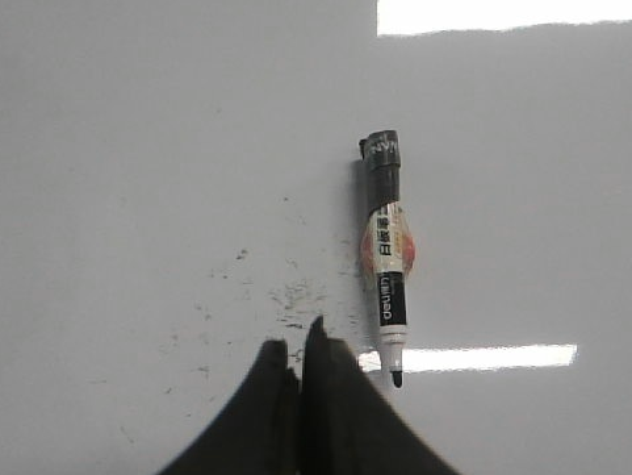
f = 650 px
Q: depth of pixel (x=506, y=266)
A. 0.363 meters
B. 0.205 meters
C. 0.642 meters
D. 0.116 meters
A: A
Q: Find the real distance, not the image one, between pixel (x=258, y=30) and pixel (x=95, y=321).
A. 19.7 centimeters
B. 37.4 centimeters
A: A
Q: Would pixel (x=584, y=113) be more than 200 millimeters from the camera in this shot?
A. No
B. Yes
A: B
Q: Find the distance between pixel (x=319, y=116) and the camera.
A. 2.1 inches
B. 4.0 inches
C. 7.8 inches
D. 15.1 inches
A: D
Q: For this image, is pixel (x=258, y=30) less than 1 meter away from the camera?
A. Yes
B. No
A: A
